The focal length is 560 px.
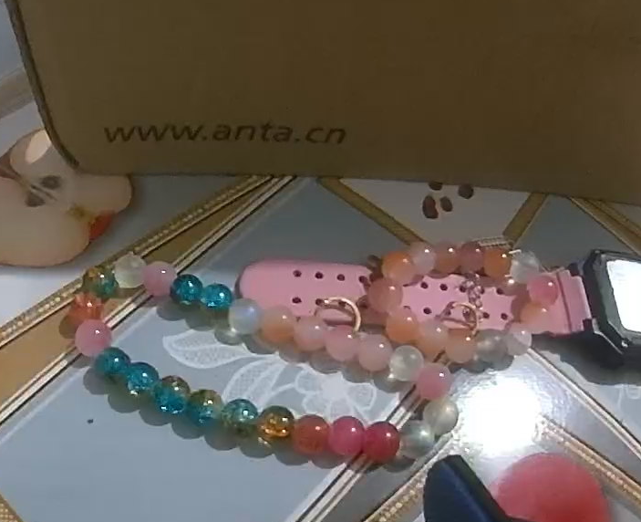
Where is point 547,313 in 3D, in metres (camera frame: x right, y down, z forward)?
(0.072, 0.015, 0.166)

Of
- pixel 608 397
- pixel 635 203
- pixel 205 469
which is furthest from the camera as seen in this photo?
pixel 635 203

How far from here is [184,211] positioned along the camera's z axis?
178mm

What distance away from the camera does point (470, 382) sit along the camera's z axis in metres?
0.16

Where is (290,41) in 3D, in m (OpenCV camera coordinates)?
(-0.006, -0.059, 0.143)

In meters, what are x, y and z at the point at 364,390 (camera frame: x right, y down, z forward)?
(0.013, 0.035, 0.152)

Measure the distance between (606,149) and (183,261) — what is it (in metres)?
0.16

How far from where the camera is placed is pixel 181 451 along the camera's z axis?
0.440 feet

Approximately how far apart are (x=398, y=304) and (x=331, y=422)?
0.04 metres

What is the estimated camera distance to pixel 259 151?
0.590 feet

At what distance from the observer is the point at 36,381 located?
13.7 centimetres

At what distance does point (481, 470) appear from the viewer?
14.4 centimetres

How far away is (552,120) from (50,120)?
0.16m

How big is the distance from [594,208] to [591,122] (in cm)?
4.8

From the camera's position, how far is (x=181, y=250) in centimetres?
16.9

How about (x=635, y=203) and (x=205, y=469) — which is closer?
(x=205, y=469)

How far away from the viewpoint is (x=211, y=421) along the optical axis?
0.14 metres

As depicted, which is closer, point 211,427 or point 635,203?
point 211,427

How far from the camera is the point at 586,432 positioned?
0.16 meters

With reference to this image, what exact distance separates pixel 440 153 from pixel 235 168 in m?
0.07

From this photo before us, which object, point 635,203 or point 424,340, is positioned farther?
point 635,203

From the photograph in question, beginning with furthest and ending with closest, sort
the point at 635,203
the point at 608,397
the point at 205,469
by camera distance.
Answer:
1. the point at 635,203
2. the point at 608,397
3. the point at 205,469

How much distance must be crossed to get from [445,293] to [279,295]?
0.170 ft
